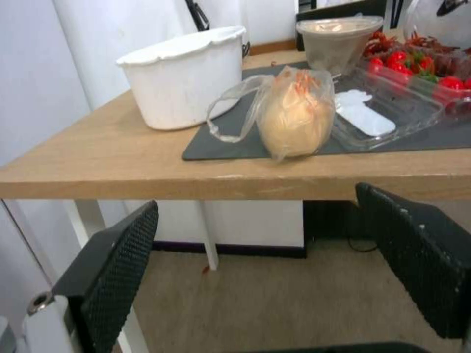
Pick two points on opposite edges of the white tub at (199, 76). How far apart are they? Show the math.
Real size ≈ 18.3 cm
Opposite edges: (135, 96), (241, 64)
Size in the image = √((241 - 135)² + (96 - 64)²) = 111 px
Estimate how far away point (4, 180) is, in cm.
38.1
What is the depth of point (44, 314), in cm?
6.2
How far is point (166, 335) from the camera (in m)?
0.92
